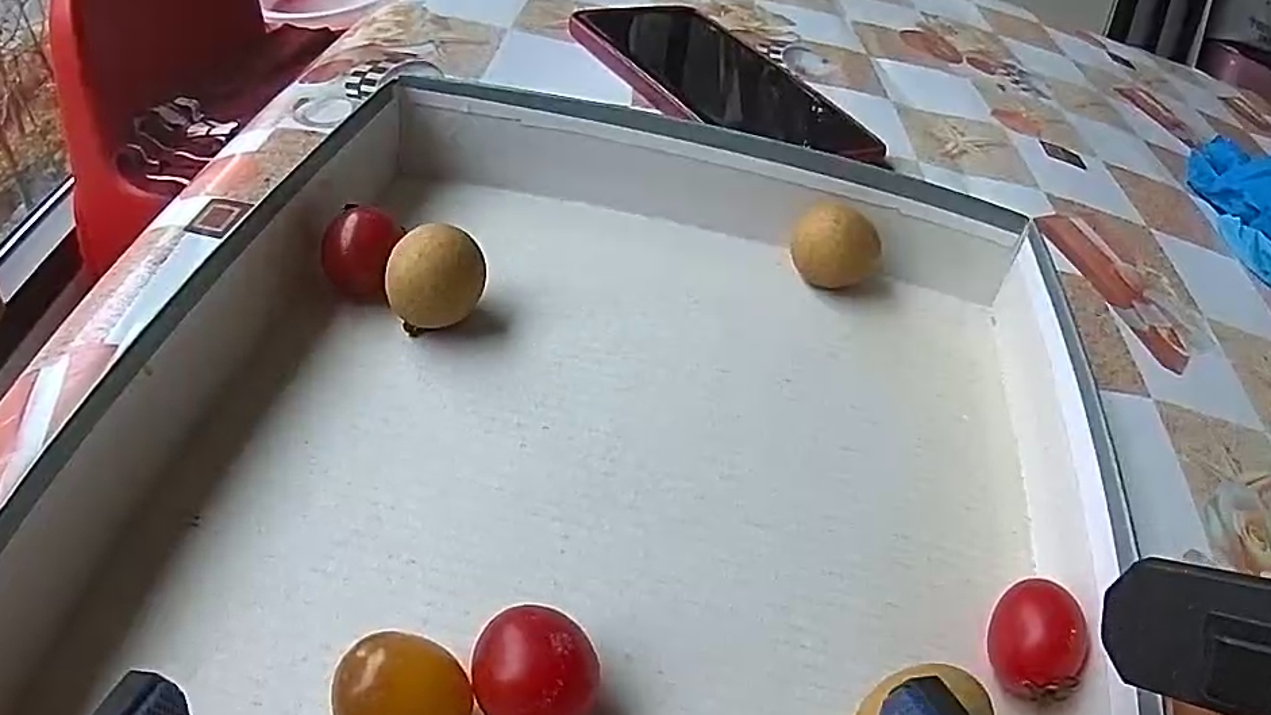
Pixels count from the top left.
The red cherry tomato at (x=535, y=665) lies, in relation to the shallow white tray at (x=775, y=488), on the left side of it in the image.
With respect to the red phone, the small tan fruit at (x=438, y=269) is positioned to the left in the frame.
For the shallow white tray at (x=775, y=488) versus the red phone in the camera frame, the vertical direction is down.
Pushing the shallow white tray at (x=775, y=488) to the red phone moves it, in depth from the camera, farther
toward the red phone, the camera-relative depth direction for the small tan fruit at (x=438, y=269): farther
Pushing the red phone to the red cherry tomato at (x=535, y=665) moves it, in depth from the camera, closer
